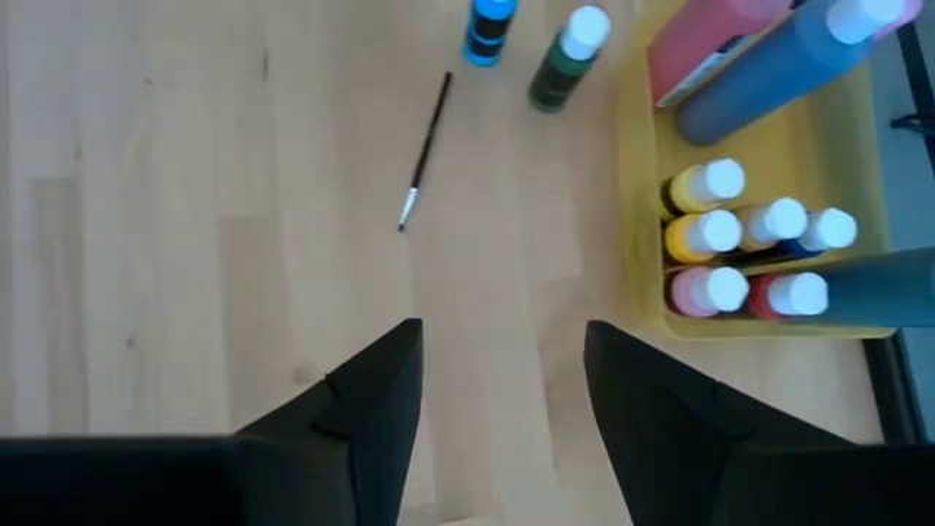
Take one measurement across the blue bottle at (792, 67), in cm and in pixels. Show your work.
True size ~ 4.5 cm
Opposite edges: (768, 35), (810, 91)
Size in pixels = sqrt((810 - 768)**2 + (91 - 35)**2) = 70 px
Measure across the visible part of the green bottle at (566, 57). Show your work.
True size ~ 3.1 cm
Opposite edges: (551, 47), (588, 71)
Size in pixels = sqrt((588 - 551)**2 + (71 - 47)**2) = 44 px
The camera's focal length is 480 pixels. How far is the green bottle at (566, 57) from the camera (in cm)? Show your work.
Distance from the camera = focal length * true size / size in pixels = 480 * 3.1 / 44 = 33.8 cm
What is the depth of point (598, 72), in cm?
41.2
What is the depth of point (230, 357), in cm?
34.7
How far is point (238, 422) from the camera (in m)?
0.342
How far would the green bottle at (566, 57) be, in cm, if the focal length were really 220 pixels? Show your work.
Distance from the camera = focal length * true size / size in pixels = 220 * 3.1 / 44 = 15.5 cm
